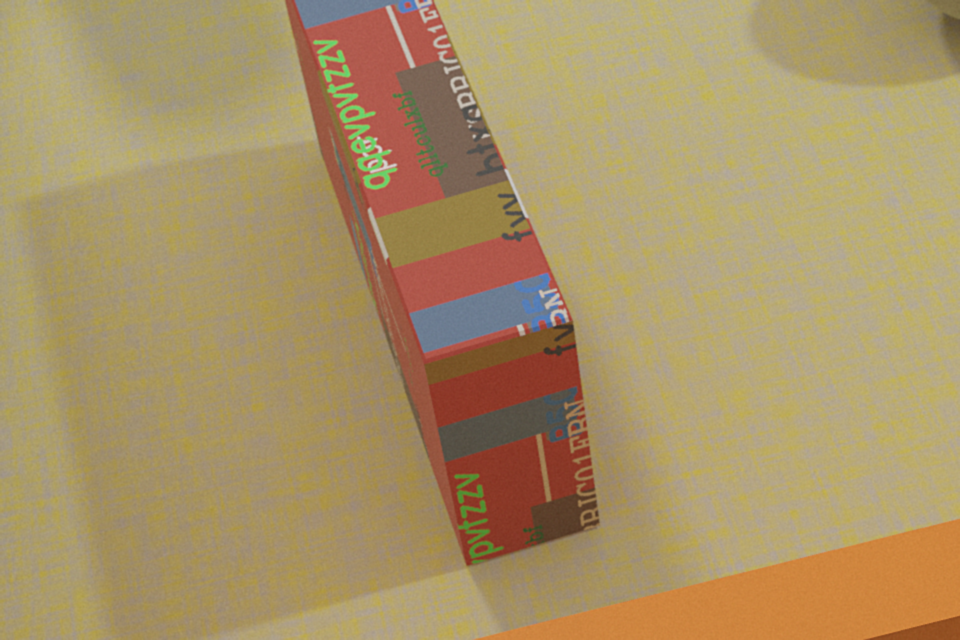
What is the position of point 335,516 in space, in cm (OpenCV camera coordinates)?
(-3.9, 5.4, 60.9)

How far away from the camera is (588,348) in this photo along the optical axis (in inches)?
25.15

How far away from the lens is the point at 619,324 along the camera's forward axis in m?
0.64

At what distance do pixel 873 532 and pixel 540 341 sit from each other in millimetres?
112

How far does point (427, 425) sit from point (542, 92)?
16.9 centimetres

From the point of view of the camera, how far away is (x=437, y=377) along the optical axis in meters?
0.54

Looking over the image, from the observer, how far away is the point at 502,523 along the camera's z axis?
0.58m

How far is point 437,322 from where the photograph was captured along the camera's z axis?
0.54 metres

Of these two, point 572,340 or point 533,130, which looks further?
point 533,130

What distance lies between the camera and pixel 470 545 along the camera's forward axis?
0.59 meters

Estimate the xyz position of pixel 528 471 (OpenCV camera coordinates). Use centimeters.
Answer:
(1.2, 3.9, 57.1)

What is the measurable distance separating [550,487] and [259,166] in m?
0.18

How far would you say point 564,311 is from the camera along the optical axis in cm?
53.6

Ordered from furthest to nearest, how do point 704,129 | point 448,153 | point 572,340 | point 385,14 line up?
point 704,129 > point 385,14 > point 448,153 > point 572,340

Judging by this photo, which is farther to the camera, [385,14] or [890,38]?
[890,38]

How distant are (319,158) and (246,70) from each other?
5.3cm

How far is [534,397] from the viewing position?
0.55m

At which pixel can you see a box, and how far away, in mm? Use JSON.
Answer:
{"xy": [451, 272], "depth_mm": 549}
